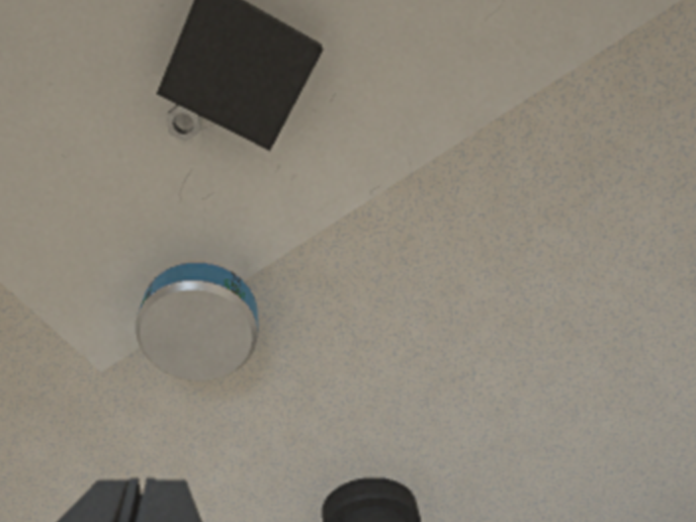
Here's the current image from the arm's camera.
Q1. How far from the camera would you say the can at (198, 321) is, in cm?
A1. 39.3

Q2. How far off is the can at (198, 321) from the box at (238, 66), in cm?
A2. 16.5

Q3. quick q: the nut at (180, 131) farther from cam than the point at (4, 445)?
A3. No

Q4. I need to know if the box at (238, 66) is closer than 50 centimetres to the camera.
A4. Yes

